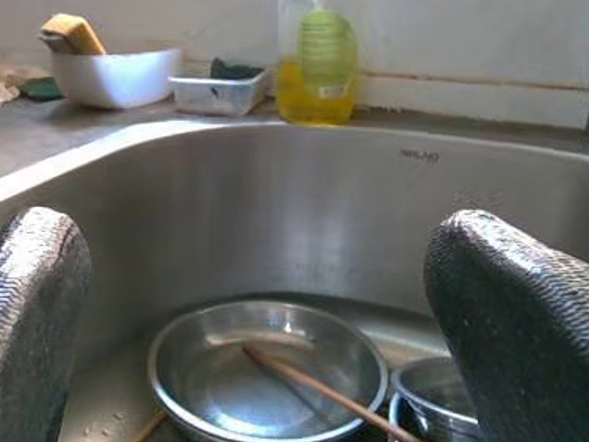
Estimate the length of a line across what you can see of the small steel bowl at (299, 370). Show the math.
Physical span ~ 17.7 cm
Opposite edges: (161, 403), (376, 352)
Span in the image = sqrt((376 - 161)**2 + (403 - 352)**2) = 221 px
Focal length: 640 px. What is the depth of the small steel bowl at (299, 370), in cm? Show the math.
Distance = focal length * physical span / span in the image = 640 * 17.7 / 221 = 51.3 cm
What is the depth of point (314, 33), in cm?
52.2
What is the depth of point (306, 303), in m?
0.586
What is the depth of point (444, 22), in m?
0.537
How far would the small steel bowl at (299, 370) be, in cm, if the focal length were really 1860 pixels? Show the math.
Distance = focal length * physical span / span in the image = 1860 * 17.7 / 221 = 149.0 cm
